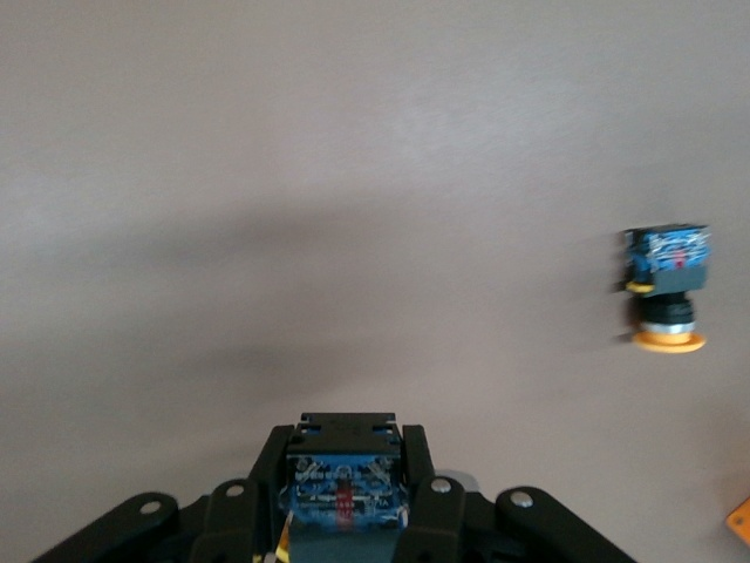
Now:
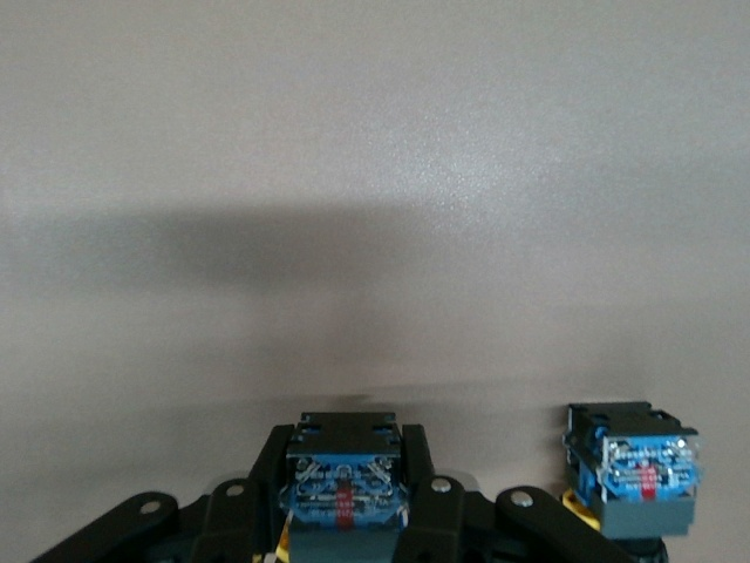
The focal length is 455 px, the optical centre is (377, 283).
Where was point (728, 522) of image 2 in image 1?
[730, 294]
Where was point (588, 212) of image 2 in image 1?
[634, 107]
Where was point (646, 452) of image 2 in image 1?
[678, 239]
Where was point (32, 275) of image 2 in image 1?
[308, 179]
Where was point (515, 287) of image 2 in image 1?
[592, 158]
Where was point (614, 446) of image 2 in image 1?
[659, 237]
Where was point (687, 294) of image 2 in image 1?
[697, 151]
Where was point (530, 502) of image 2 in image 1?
on the gripper
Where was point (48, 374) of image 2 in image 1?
[319, 239]
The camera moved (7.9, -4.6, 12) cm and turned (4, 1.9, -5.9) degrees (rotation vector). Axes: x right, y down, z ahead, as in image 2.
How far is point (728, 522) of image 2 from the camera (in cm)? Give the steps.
Match in image 1: (730, 294)
Lens distortion: small
With the camera's turn undone = (730, 294) rotated by (-4, -1.9, 5.9) degrees = (704, 360)
Shift in y = 360 - 522 = -162 px
Pixels from centre = 360 - 283 = 77 px
Depth = (focal length * move down - pixels from centre * move ahead) / shift = (455 * (-4.6) - 77 * 12) / (-162) = (-2093 - 924) / (-162) = -3017 / (-162) = 18.6 cm
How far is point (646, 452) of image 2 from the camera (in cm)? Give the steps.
Match in image 1: (678, 239)
Lens distortion: small
With the camera's turn undone = (678, 239) rotated by (-4, -1.9, 5.9) degrees = (657, 301)
Shift in y = 301 - 452 = -151 px
Pixels from centre = 301 - 283 = 18 px
Depth = (focal length * move down - pixels from centre * move ahead) / shift = (455 * (-4.6) - 18 * 12) / (-151) = (-2093 - 216) / (-151) = -2309 / (-151) = 15.3 cm
